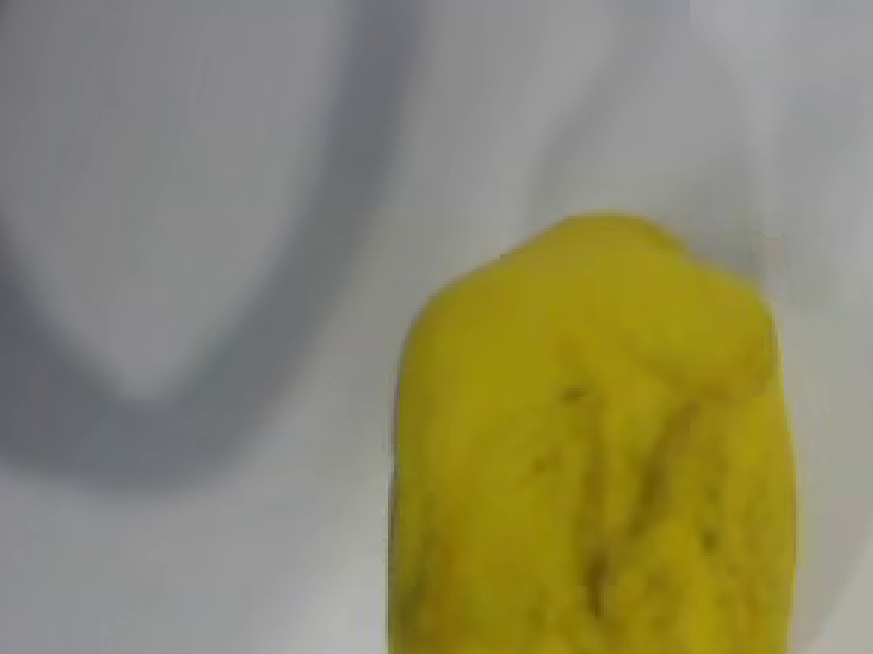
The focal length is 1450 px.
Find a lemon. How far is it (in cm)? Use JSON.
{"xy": [590, 554], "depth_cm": 13.6}
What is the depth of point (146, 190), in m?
0.190
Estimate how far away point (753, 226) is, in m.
0.171
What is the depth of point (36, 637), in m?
0.201
